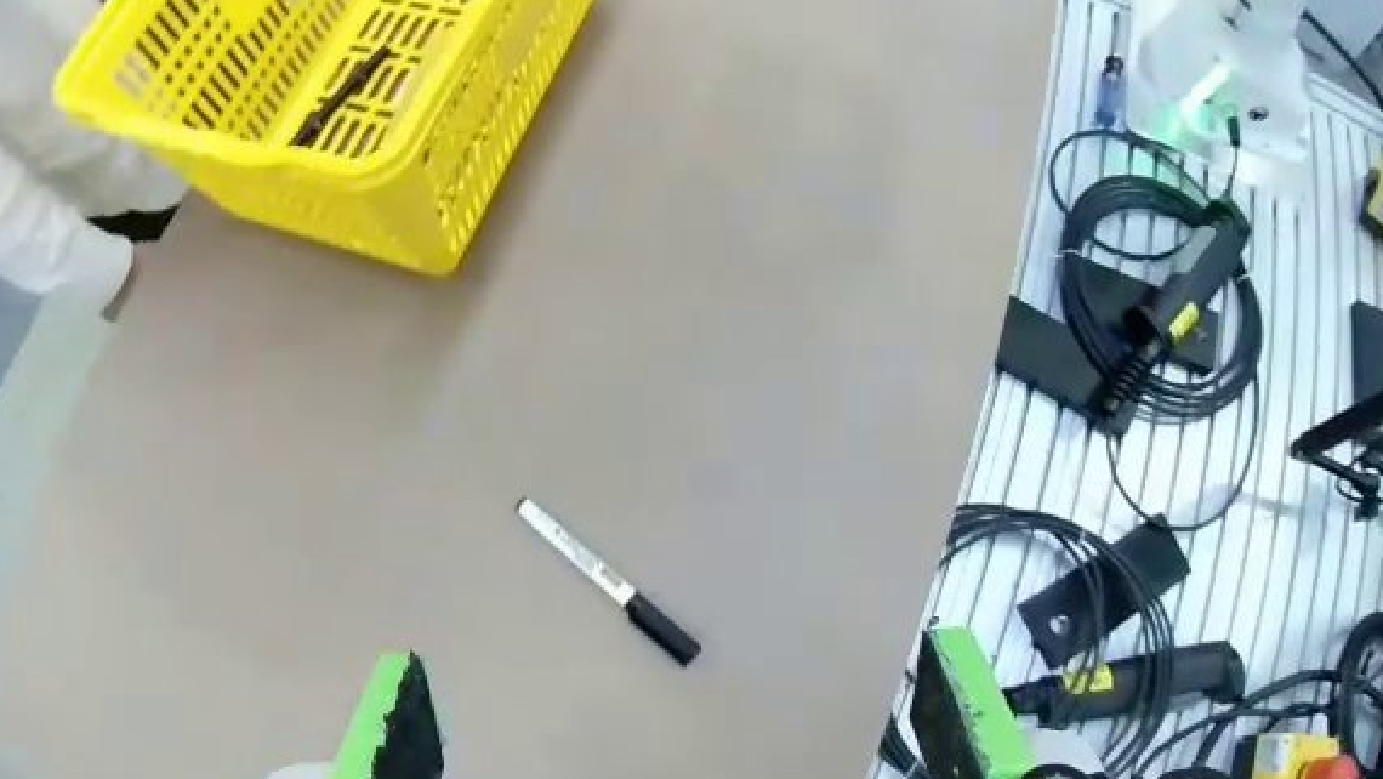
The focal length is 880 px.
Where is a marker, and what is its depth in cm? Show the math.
Position in the image: (651, 620)
Edges: (518, 505), (692, 656)
Size in the image = sqrt((692 - 518)^2 + (656 - 505)^2) = 230 px
Actual size ≈ 13.5 cm
Distance = focal length * actual size / size in the image = 880 * 13.5 / 230 = 51.7 cm
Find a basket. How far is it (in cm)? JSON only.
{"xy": [338, 49], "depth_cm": 63.5}
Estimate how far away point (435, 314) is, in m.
0.564
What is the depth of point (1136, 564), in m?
0.612
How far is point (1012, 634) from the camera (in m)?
0.613
